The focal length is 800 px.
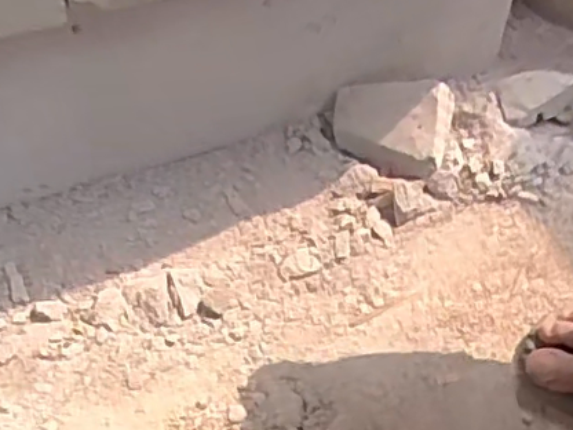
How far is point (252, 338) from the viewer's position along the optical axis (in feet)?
1.999

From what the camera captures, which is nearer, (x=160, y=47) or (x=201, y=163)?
(x=160, y=47)

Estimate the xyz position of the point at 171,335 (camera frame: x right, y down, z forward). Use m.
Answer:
(-0.088, 0.093, 0.607)

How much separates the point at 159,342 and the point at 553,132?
0.410 m

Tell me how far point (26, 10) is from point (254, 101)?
233 mm

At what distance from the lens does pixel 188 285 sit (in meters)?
0.625

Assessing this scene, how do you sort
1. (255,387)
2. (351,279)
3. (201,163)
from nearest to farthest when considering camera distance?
(255,387), (351,279), (201,163)

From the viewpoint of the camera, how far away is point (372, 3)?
0.672 meters

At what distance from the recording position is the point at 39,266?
65.3 cm

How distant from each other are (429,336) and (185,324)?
18.9 cm

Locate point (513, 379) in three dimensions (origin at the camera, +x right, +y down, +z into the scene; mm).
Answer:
(167, 122, 582)

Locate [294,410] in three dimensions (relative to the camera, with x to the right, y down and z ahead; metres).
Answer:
(0.006, 0.141, 0.564)

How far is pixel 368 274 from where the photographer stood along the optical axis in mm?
647

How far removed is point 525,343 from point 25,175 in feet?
1.400

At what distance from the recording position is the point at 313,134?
0.741 metres

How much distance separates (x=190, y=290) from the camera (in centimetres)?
62.4

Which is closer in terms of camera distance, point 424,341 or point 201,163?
point 424,341

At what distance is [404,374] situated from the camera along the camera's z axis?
594 millimetres

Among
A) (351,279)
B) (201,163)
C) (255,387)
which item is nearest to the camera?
(255,387)

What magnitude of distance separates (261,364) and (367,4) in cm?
30.7

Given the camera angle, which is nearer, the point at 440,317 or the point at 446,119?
the point at 440,317

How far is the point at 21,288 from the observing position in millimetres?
632

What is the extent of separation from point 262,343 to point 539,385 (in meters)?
0.206
